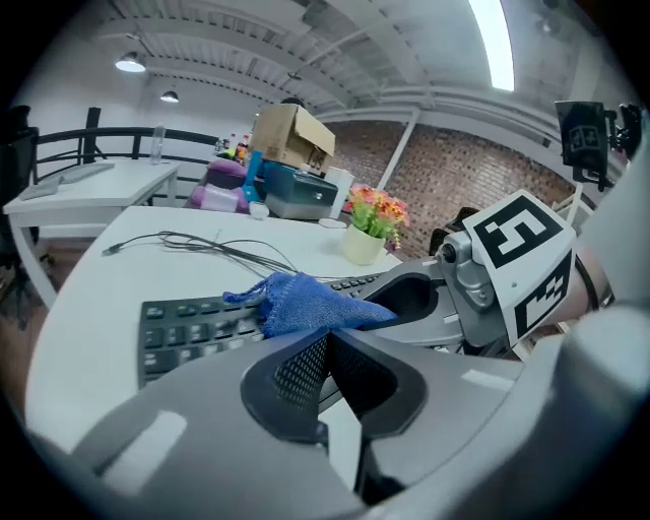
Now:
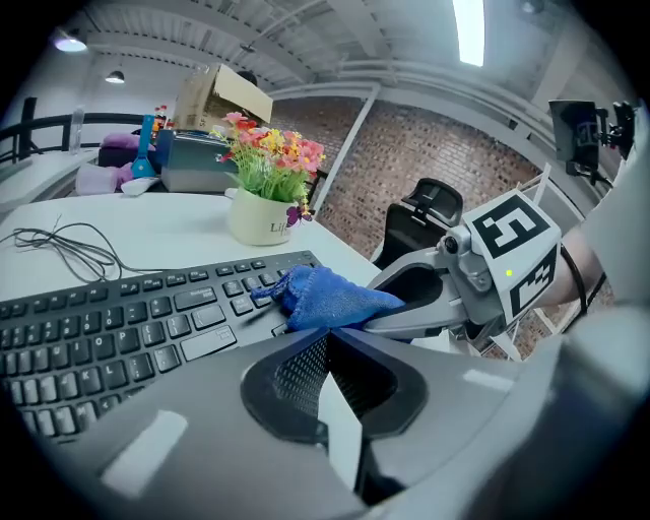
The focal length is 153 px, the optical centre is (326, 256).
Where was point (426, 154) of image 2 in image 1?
[465, 177]
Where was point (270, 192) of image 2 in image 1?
[376, 233]
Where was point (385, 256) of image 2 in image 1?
hidden
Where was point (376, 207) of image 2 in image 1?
[418, 228]
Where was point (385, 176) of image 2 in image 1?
[427, 198]
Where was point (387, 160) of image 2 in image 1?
[429, 183]
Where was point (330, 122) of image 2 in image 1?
[373, 145]
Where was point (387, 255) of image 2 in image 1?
hidden
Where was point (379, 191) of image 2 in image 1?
[421, 212]
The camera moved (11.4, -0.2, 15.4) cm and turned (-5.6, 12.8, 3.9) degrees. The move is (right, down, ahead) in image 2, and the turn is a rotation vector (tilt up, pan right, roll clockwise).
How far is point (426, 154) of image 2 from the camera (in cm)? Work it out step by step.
Match in image 1: (465, 177)
Lens distortion: too large to triangulate
Estimated depth ≈ 145.3 cm
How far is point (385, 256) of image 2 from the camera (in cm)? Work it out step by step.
Match in image 1: hidden, so can't triangulate
Estimated depth ≈ 106.5 cm
